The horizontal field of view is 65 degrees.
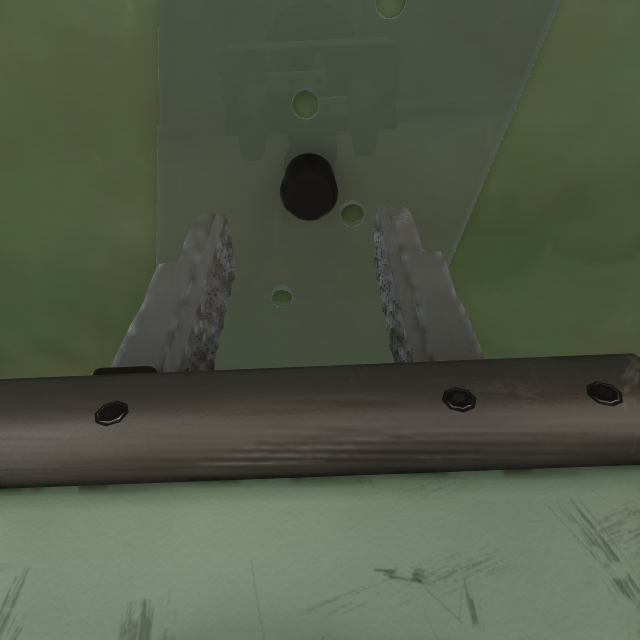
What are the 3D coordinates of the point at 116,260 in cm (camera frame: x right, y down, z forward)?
(-9.3, -2.7, 22.9)

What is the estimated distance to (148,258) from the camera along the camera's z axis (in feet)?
0.749

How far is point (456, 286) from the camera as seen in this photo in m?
0.239

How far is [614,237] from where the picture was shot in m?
0.224

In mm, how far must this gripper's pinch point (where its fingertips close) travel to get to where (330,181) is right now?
35

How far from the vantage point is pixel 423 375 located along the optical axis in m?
0.076

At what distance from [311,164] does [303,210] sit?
0.017 meters

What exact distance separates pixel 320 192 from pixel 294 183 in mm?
10

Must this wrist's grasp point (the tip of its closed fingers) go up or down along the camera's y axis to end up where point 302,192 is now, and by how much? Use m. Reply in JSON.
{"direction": "up", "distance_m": 0.021}

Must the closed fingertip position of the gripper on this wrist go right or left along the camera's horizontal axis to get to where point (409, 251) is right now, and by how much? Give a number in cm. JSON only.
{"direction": "right", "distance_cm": 2.9}

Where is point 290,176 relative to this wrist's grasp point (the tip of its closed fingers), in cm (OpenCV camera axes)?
(-0.5, -2.6, 2.2)

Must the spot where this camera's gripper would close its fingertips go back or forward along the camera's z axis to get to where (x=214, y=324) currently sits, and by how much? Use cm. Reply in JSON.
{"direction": "back", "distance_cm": 2.9}

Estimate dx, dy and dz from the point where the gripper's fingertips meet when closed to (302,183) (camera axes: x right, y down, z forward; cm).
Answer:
(-0.1, -2.3, 2.2)

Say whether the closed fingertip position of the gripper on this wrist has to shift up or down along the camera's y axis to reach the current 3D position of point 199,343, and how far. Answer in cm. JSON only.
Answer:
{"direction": "down", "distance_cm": 3.2}

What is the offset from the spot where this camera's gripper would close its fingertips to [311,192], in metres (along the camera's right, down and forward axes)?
(0.002, -0.021, 0.024)

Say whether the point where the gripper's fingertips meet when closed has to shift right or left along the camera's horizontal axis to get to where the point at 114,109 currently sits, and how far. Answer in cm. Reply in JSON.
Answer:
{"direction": "left", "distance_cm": 7.2}

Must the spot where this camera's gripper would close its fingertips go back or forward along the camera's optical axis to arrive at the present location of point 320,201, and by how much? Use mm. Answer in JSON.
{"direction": "forward", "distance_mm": 26}

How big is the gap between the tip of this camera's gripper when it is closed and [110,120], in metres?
0.095

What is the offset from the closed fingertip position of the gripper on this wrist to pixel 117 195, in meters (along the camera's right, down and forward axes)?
(-0.079, -0.026, 0.048)
